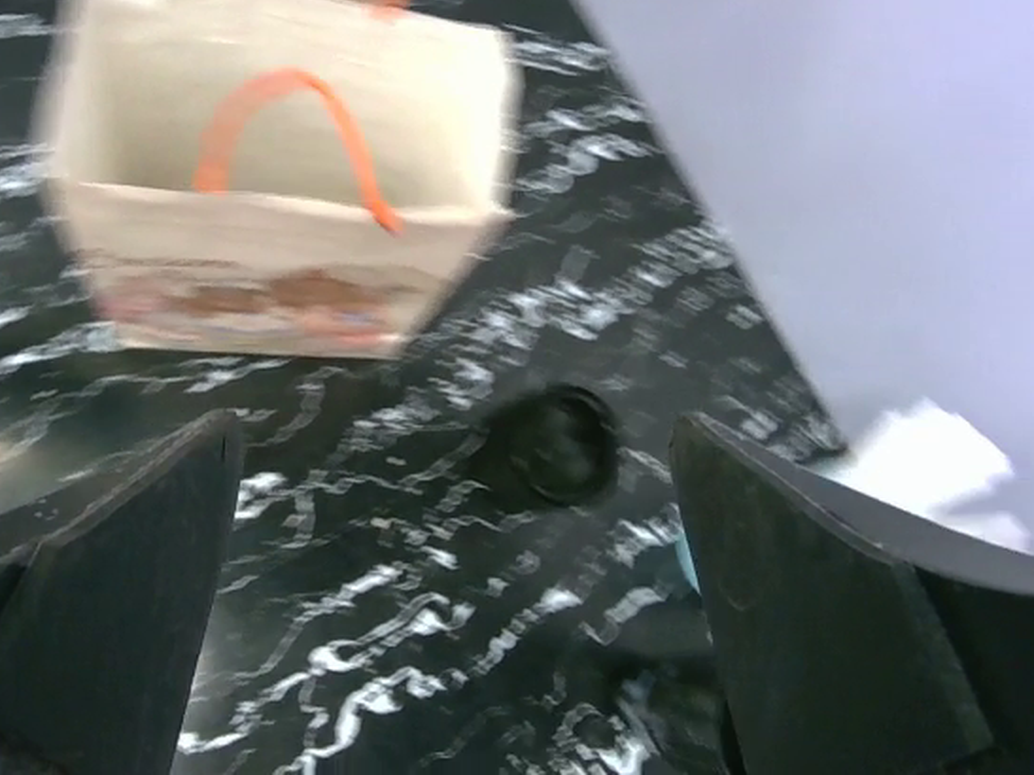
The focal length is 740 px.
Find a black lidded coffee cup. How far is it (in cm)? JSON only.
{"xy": [552, 441], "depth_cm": 55.2}
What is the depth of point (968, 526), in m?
0.509
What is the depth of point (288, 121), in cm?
46.0
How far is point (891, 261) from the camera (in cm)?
61.4
